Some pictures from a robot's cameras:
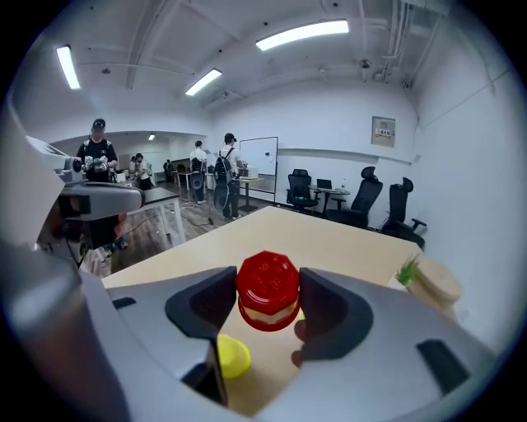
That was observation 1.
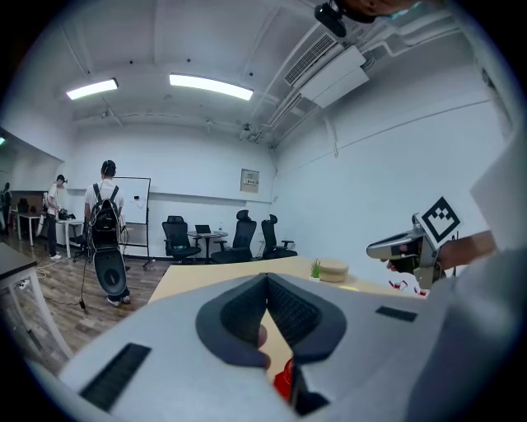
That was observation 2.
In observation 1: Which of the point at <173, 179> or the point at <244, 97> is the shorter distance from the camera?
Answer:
the point at <244, 97>
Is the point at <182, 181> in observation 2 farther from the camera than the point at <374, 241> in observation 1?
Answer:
yep
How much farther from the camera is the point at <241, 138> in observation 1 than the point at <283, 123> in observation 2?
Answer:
0.87 m
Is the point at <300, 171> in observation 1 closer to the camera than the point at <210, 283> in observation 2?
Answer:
nope
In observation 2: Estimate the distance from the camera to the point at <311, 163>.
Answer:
2.04 m
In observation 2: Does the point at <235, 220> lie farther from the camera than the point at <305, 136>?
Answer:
yep
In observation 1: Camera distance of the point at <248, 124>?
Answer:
3.05 m
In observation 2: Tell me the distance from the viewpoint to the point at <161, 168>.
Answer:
2.09 m
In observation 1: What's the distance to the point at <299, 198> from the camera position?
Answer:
2.47 m
